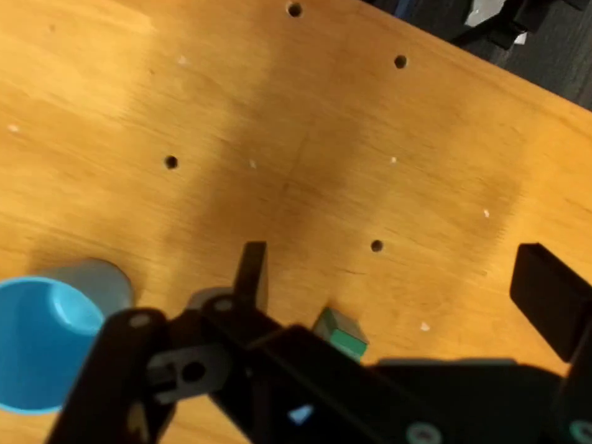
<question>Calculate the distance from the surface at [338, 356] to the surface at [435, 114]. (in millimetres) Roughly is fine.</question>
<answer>I get 278 millimetres.</answer>
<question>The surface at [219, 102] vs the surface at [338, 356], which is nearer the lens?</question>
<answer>The surface at [338, 356] is closest.</answer>
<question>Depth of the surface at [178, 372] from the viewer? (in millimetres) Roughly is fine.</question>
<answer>Its depth is about 112 millimetres.</answer>
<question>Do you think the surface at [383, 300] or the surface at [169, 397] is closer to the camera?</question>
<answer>The surface at [169, 397].</answer>
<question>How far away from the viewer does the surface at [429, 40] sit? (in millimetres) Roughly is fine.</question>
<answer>324 millimetres or so.</answer>
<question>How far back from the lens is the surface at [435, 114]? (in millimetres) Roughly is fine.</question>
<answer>The camera is 328 millimetres from the surface at [435, 114].</answer>
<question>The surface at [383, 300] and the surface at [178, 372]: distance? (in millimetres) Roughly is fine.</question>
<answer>I get 249 millimetres.</answer>
